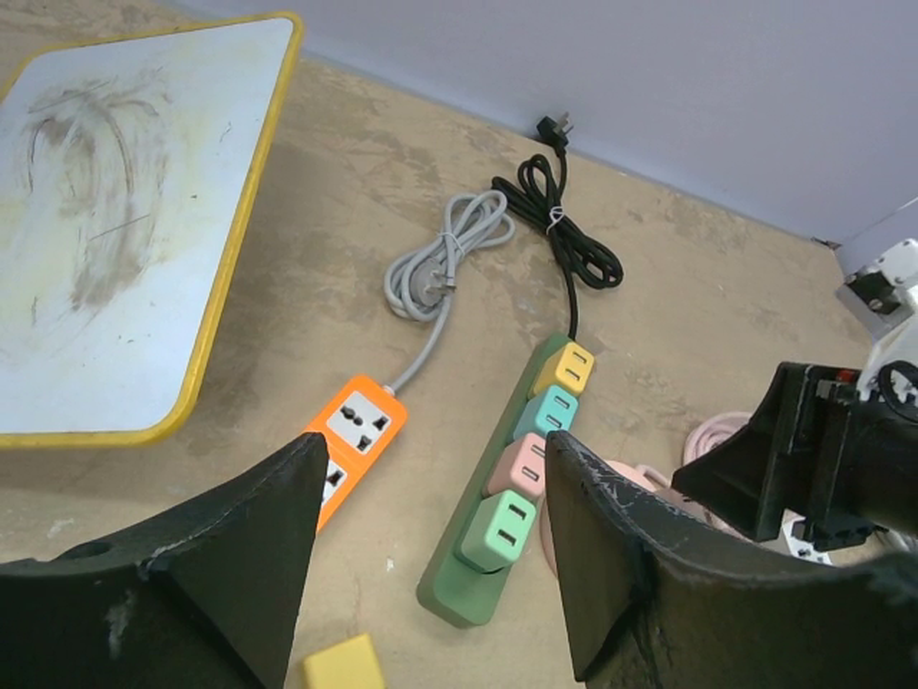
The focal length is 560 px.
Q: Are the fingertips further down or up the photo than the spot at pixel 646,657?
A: up
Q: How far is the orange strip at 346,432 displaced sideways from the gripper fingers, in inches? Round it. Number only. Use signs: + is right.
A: -3
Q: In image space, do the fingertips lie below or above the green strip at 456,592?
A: above
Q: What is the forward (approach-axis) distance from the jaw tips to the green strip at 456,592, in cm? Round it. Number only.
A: 4
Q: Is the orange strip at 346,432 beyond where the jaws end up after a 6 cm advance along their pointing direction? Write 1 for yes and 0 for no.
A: 1
